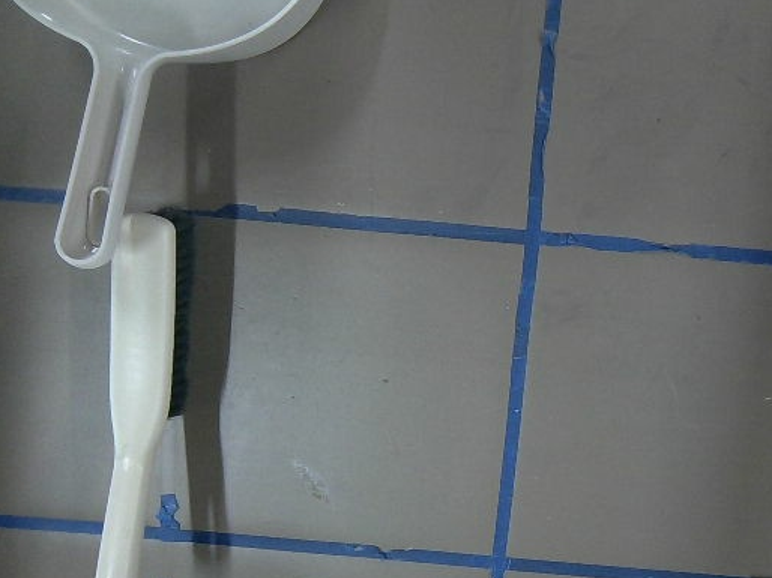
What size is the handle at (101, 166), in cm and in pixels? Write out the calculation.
Actual span ≈ 12.8 cm
Opposite edges: (82, 266), (124, 52)
Apparent span = √((124 − 82)² + (266 − 52)²) = 218 px
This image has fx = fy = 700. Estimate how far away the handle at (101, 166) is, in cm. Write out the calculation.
Depth = focal length × actual span ÷ apparent span = 700 × 12.8 ÷ 218 = 41.1 cm
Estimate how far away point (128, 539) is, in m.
0.44
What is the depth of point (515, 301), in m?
0.49
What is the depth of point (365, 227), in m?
0.48
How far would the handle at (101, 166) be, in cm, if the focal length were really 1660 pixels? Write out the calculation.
Depth = focal length × actual span ÷ apparent span = 1660 × 12.8 ÷ 218 = 97.5 cm
